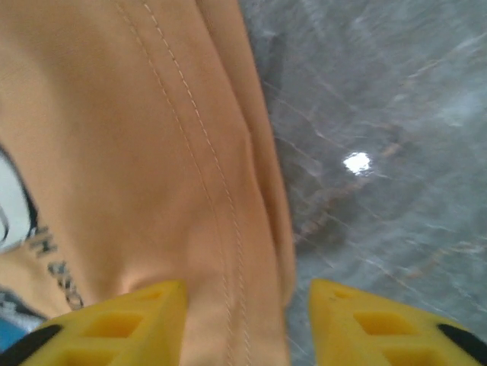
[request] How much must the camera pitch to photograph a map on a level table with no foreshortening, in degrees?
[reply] 22°
